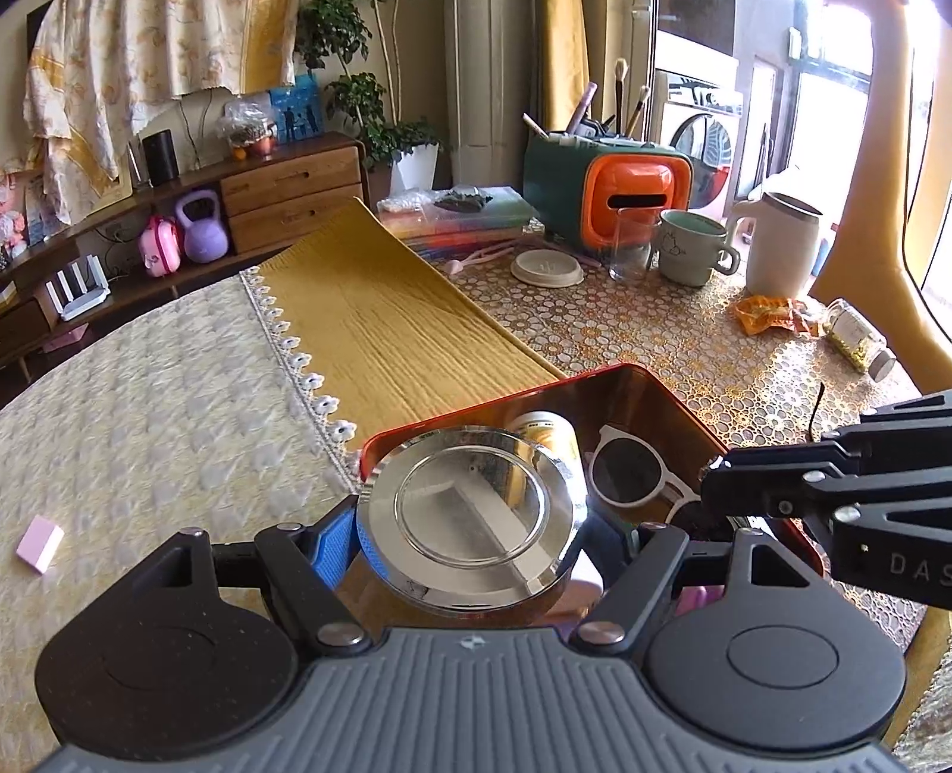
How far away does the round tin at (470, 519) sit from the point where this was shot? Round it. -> It's roughly 5 inches from the lens.
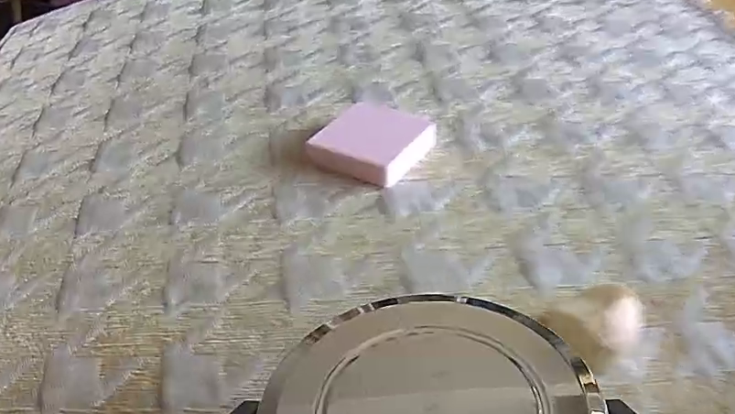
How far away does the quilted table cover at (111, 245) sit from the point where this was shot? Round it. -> It's roughly 10 inches from the lens.
